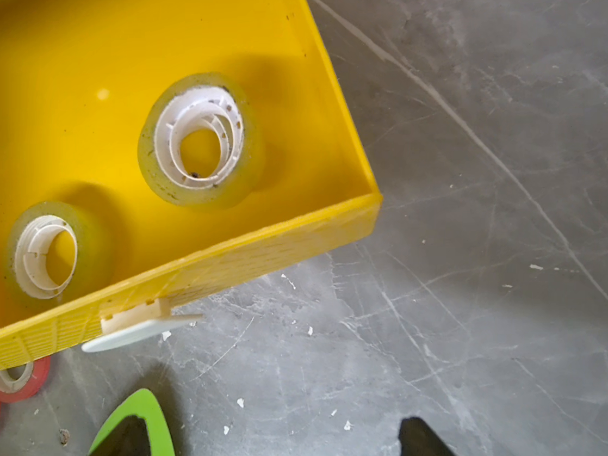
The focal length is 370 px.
Tell me the width of the roll at (205, 101) in the real world.

52 mm

Tell me the distance from the viewpoint to the roll at (205, 101).

149 mm

